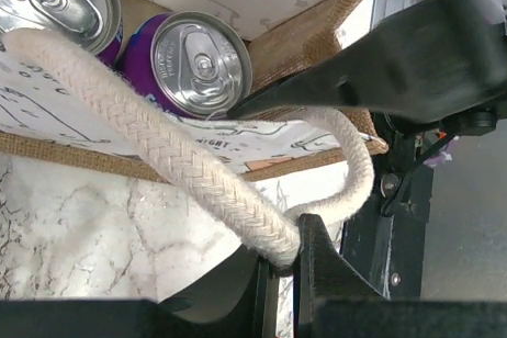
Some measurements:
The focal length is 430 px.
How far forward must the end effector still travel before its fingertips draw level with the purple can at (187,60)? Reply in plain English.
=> The along-axis distance from the fingertips to the purple can at (187,60) works out to 9.0 cm.
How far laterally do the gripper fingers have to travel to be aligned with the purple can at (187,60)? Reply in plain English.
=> The lateral shift required before the jaws line up with the purple can at (187,60) is 5.1 cm to the left.
